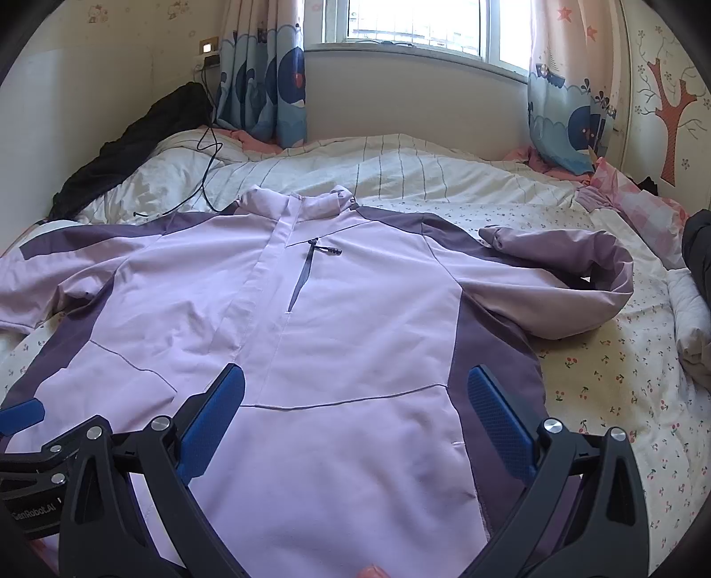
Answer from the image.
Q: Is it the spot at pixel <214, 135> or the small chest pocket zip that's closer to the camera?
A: Should be the small chest pocket zip.
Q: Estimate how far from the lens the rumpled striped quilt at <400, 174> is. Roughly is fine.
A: I'd say 63 cm.
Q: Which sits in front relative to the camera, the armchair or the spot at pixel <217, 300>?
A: I can't answer that: there isn't an armchair in the photo.
